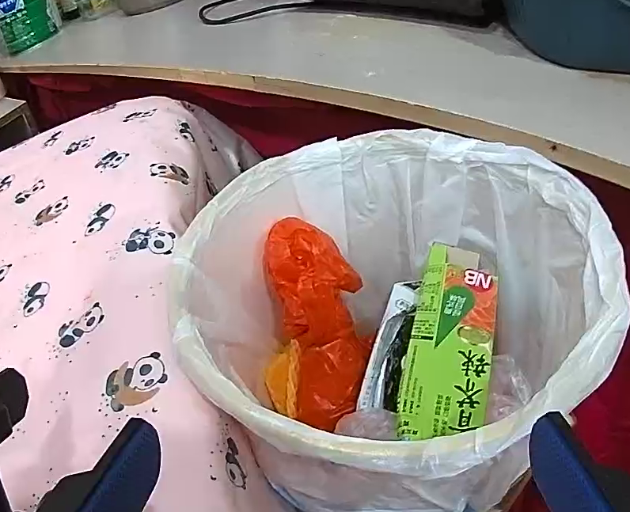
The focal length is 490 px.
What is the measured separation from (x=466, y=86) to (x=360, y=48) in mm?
138

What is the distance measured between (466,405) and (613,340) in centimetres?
10.7

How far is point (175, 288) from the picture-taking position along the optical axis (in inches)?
10.44

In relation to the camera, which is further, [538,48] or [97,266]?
[538,48]

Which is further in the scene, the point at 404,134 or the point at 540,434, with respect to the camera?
the point at 404,134

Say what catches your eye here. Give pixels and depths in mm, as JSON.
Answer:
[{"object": "green carton", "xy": [447, 345], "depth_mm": 301}, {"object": "lined bin", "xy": [597, 266], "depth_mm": 229}]

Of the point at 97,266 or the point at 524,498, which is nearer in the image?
the point at 97,266

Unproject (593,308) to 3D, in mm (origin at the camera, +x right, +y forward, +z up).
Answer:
(143, 222, -25)

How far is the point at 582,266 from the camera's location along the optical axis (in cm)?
25.3

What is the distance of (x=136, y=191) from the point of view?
366 mm

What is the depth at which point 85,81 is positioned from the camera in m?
0.712

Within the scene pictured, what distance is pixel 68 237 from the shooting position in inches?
13.82

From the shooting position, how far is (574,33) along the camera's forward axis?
37.3 cm

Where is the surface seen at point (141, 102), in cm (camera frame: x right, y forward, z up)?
(-20.2, 52.7, 17.9)

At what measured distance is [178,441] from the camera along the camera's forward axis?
0.208m

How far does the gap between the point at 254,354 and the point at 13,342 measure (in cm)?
17.2

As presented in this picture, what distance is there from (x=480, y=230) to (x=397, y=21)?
0.321m

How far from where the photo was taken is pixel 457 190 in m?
0.347
